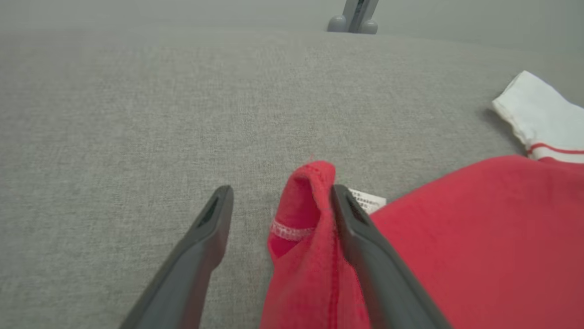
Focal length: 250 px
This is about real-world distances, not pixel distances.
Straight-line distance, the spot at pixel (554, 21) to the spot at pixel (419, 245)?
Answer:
About 34.8 inches.
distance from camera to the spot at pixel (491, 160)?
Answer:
About 5.7 inches.
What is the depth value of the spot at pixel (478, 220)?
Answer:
About 5.0 inches.
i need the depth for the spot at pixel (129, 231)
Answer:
About 4.7 inches.
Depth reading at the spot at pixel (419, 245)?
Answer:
About 4.6 inches.
